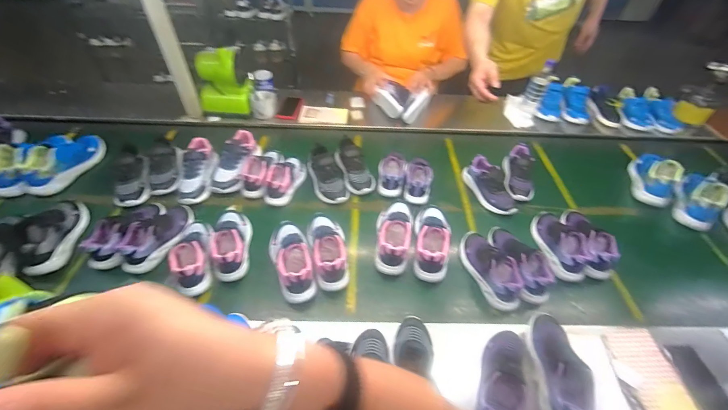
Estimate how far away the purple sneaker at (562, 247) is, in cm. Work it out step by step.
Edges: (541, 212), (582, 279)
Physical size parallel to the image plane ≈ 21.5 cm
Size in the image = √((582 − 541)² + (279 − 212)²) = 79 px
Focal length ≈ 320 px
Distance = focal length × physical size / size in the image = 320 × 21.5 / 79 = 87.1 cm
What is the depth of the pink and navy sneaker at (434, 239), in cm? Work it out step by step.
Edges: (433, 206), (431, 283)
Physical size parallel to the image plane ≈ 20.6 cm
Size in the image = √((433 − 431)² + (283 − 206)²) = 77 px
Distance = focal length × physical size / size in the image = 320 × 20.6 / 77 = 85.6 cm
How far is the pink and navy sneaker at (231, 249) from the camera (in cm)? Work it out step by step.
Edges: (234, 209), (225, 282)
Physical size parallel to the image plane ≈ 19.1 cm
Size in the image = √((234 − 225)² + (282 − 209)²) = 74 px
Distance = focal length × physical size / size in the image = 320 × 19.1 / 74 = 82.6 cm
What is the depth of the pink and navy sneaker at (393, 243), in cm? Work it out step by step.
Edges: (396, 202), (392, 275)
Physical size parallel to the image plane ≈ 19.8 cm
Size in the image = √((396 − 392)² + (275 − 202)²) = 73 px
Distance = focal length × physical size / size in the image = 320 × 19.8 / 73 = 86.8 cm
